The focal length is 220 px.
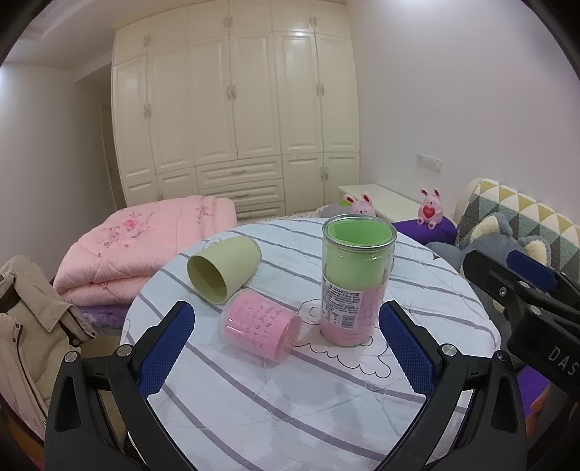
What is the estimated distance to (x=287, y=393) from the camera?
17.5cm

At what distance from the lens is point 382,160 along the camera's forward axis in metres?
1.67

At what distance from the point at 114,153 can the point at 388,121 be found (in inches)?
140.21

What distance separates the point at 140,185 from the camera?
1.75 m

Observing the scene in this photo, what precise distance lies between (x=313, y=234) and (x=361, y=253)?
0.31m

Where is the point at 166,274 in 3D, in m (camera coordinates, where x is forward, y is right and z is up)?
(0.367, -0.219, -0.065)

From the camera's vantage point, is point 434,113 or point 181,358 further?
point 434,113

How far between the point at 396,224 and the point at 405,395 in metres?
0.77

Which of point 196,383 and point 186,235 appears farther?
point 186,235

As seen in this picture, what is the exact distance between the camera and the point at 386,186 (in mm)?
1685

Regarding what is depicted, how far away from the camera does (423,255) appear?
36.2 centimetres

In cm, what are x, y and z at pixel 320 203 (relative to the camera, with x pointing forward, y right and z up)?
(218.6, 35.4, 34.6)

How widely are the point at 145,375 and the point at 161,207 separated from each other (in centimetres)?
147.4

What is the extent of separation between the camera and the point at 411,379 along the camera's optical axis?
0.217 feet

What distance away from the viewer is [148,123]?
1.53 m

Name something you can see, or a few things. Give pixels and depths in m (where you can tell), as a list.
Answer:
- round striped table [290,406]: 0.161 m
- tall clear tumbler [357,284]
- beige coat [29,326]
- pale green cup [224,270]: 0.276 m

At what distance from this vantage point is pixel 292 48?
147.7 cm

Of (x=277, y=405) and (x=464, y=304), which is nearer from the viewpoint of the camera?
(x=277, y=405)
